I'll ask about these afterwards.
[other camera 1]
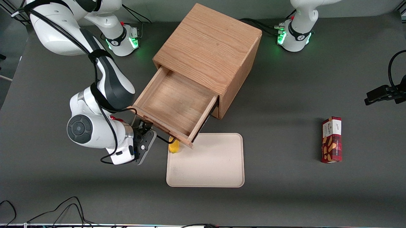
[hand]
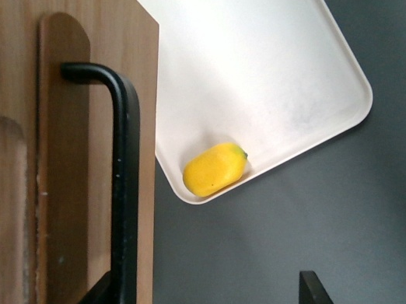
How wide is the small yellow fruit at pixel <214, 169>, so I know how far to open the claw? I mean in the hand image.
Roughly 0.049 m.
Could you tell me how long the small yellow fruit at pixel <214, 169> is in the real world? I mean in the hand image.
About 0.080 m.
